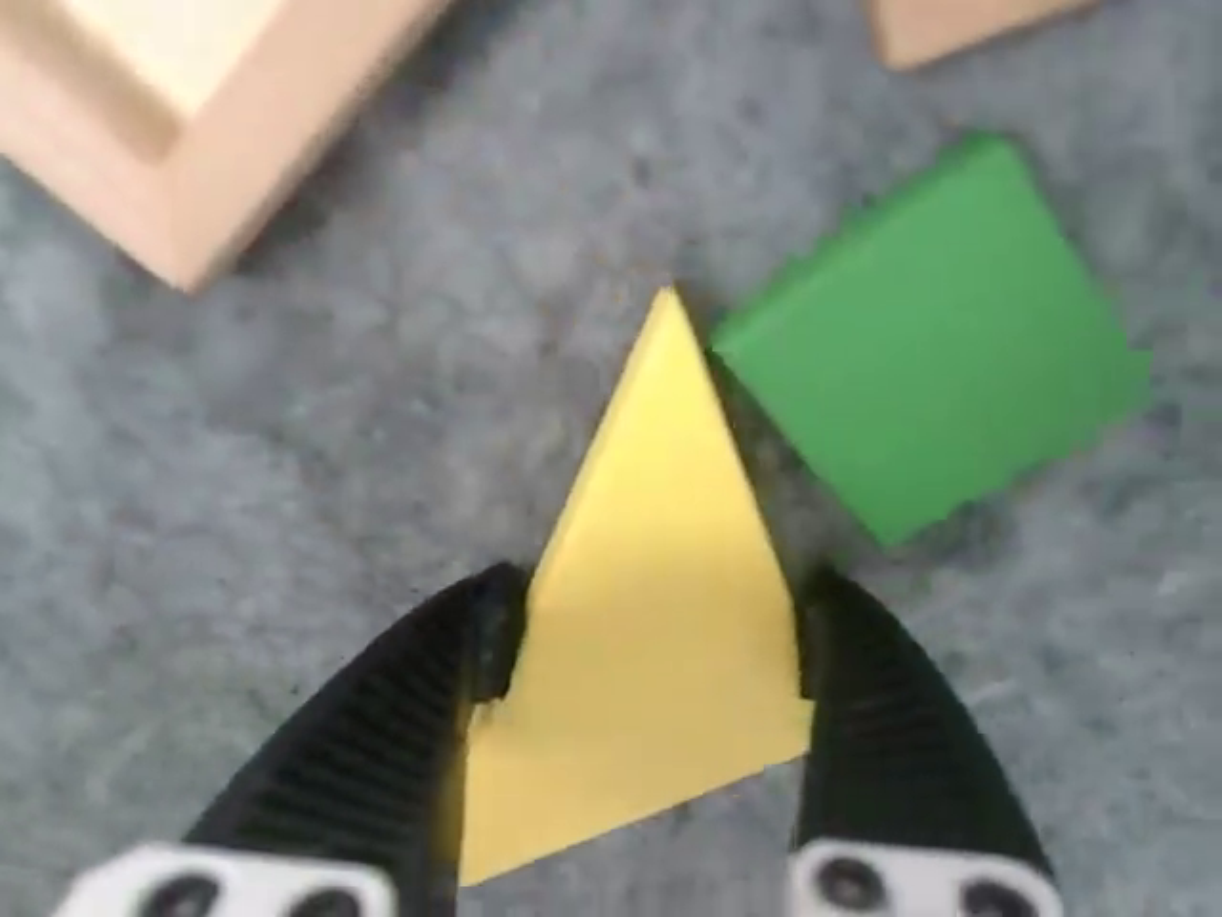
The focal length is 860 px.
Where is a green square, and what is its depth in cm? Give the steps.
Position in the image: (934, 344)
Edges: (848, 224), (1017, 472)
Span in pixels = sqrt((1017 - 848)^2 + (472 - 224)^2) = 300 px
Real span: about 3.5 cm
Depth = focal length * real span / span in pixels = 860 * 3.5 / 300 = 10.0 cm
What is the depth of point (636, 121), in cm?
9.2
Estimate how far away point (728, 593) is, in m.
0.111
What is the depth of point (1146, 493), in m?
0.112
